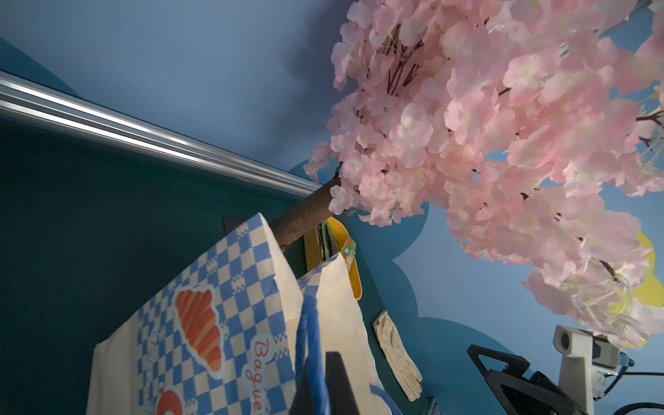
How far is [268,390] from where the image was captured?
0.423 feet

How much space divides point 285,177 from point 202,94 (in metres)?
0.24

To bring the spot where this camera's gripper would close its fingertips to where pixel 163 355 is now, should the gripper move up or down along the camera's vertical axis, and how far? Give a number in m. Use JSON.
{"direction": "down", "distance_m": 0.056}

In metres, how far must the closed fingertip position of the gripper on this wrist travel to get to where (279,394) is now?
0.06

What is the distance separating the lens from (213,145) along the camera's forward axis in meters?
0.45

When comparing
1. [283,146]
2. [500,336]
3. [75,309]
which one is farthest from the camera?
[500,336]

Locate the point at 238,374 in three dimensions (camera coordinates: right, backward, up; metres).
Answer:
(-0.056, -0.143, -0.091)

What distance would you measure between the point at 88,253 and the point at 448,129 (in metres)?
0.44

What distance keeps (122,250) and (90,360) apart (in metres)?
0.12

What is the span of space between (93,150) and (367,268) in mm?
719

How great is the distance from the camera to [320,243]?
0.56 metres

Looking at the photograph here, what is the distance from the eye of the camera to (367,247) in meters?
0.87

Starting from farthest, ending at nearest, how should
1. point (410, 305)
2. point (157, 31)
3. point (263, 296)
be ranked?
1. point (410, 305)
2. point (157, 31)
3. point (263, 296)

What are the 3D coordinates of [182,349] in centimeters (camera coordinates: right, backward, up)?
(-11.3, -17.8, -9.5)

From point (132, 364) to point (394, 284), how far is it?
0.74 meters

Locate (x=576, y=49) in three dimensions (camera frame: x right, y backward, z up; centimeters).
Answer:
(17.9, -16.8, 11.4)

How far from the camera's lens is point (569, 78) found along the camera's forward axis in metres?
0.17

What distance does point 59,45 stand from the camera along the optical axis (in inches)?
10.34

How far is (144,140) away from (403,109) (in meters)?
0.36

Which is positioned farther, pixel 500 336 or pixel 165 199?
pixel 500 336

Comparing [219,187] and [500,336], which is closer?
[219,187]

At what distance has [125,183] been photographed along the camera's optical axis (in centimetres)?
35.3

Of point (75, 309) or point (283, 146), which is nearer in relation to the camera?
point (75, 309)

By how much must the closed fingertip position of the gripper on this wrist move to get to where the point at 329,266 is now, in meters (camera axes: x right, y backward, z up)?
(0.000, -0.083, 0.014)

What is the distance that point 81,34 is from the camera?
262 millimetres

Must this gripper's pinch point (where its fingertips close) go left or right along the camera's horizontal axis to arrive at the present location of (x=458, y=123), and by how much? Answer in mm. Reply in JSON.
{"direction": "right", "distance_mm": 119}

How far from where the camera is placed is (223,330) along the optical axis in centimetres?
15.6
